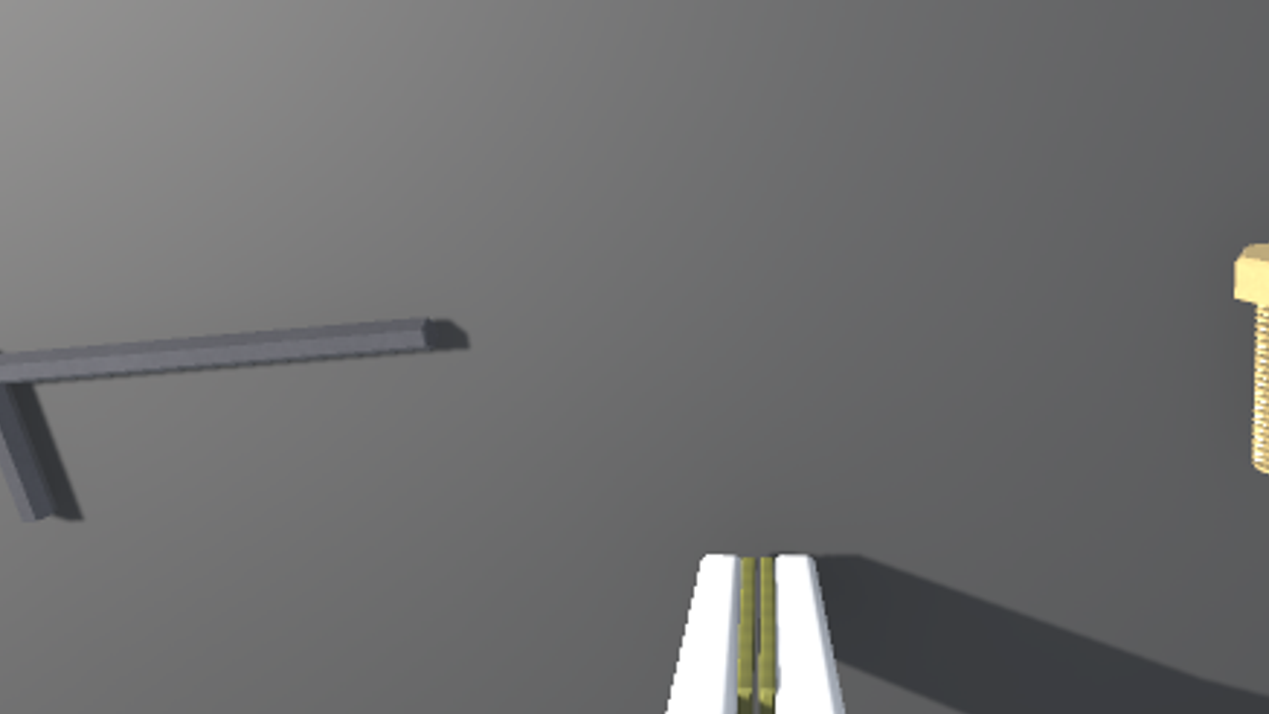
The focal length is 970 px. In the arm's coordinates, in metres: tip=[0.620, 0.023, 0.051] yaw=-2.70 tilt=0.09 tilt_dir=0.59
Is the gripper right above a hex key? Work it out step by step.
Hex key: at (149, 358)
Where the gripper would land: (761, 573)
Offset right in the image ~ -0.078 m
Offset up in the image ~ 0.028 m
Image right, in the arm's axes = (cos(yaw), sin(yaw)) = (cos(-2.70), sin(-2.70)) = (-0.904, -0.427)
Image up, in the arm's axes = (-sin(yaw), cos(yaw)) = (0.427, -0.904)
Move = offset right * image right + offset up * image up = -0.078 * (-0.904, -0.427) + 0.028 * (0.427, -0.904) = (0.082, 0.008) m
New position = tip + move = (0.620, 0.023) + (0.082, 0.008) = (0.702, 0.031) m
Length of the move = sqrt(0.082**2 + 0.008**2) = 0.082 m
Lined up (within 0.02 m)? 0.082 >= 0.02, so no
